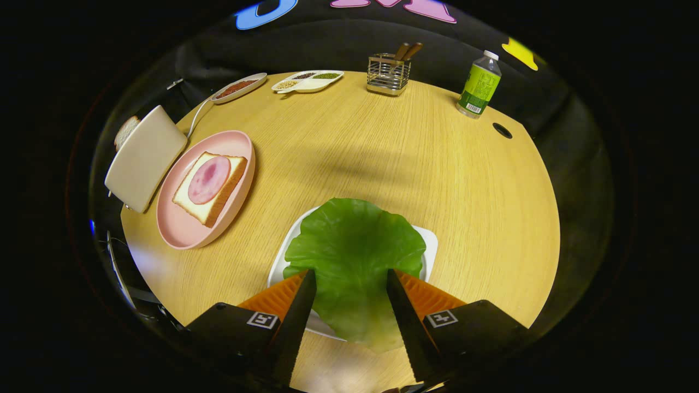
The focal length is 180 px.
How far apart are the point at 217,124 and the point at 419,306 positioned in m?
0.53

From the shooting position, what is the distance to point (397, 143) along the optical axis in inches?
9.31

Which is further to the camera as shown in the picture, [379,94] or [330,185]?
[379,94]

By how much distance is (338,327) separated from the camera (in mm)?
117

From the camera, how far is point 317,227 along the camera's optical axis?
162 millimetres

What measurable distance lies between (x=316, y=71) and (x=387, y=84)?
0.25 meters

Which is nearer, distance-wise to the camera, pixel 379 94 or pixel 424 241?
pixel 424 241

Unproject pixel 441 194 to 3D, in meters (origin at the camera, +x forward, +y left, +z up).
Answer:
(0.198, -0.105, 0.013)

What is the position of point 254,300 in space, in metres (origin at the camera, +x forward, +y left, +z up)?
(0.086, 0.065, -0.072)

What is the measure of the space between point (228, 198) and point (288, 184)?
0.273ft

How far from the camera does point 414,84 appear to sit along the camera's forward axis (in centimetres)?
34.0

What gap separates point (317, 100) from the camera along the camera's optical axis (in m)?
0.30

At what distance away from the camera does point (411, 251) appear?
15.1 cm

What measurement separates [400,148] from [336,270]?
194 mm

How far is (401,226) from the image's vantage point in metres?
0.16

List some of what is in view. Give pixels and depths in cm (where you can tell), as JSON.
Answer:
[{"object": "white tray", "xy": [430, 245], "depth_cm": 16.3}, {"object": "pink plate", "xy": [183, 232]}, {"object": "toaster", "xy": [144, 158]}, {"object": "desk", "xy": [382, 158], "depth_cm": 22.4}, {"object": "lettuce leaf", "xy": [354, 256], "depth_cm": 15.1}]

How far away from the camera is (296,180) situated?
0.700 ft

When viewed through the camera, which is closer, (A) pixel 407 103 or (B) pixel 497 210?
(B) pixel 497 210
